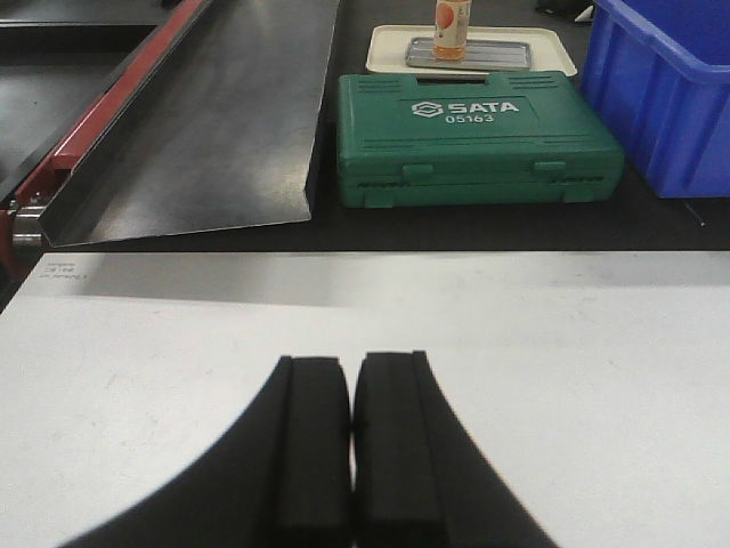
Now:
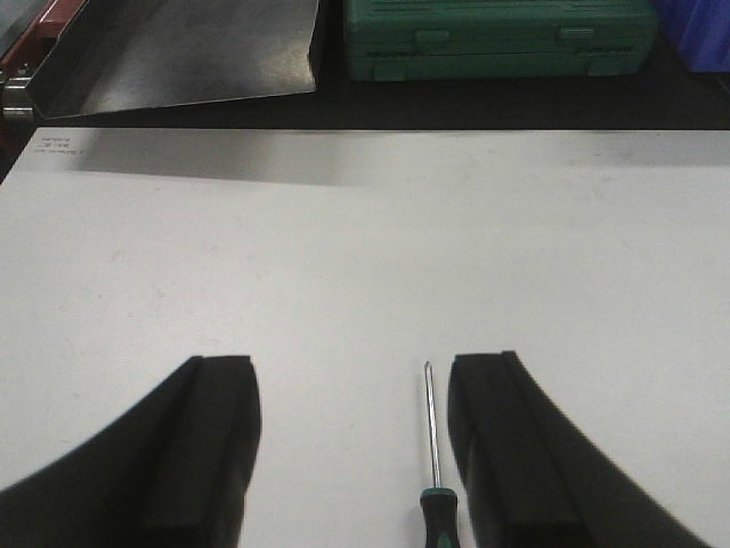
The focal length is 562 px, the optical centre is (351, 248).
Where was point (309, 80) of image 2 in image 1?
[305, 210]
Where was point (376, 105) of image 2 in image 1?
[368, 229]
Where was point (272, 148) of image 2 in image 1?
[268, 270]
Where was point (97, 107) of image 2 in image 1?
[104, 236]
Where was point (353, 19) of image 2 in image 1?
[344, 155]
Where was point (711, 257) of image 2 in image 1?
[697, 376]
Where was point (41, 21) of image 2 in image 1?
[56, 154]
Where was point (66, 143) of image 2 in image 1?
[71, 268]
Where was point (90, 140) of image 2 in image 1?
[94, 265]
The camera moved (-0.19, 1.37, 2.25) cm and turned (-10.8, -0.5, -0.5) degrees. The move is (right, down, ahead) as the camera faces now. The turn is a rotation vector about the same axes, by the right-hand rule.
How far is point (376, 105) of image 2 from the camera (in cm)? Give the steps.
Match in image 1: (368, 229)
Lens distortion: small
Corrected for the turn = (368, 229) rotated by (10.8, 0.5, 0.5) degrees = (374, 121)
Parallax in y = 121 - 105 = 16 px
Pixels from centre = 121 - 248 = -127 px
Depth = (focal length · move down - pixels from centre · move ahead) / parallax = (562 · 1.37 - (-127) · 2.25) / 16 = (769.94 - (-285.75)) / 16 = 1055.69 / 16 = 66.0 cm
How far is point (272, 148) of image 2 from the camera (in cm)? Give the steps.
Match in image 1: (268, 270)
Lens distortion: small
Corrected for the turn = (268, 270) rotated by (10.8, 0.5, 0.5) degrees = (272, 163)
Parallax in y = 163 - 148 = 15 px
Pixels from centre = 163 - 248 = -85 px
Depth = (focal length · move down - pixels from centre · move ahead) / parallax = (562 · 1.37 - (-85) · 2.25) / 15 = (769.94 - (-191.25)) / 15 = 961.19 / 15 = 64.1 cm
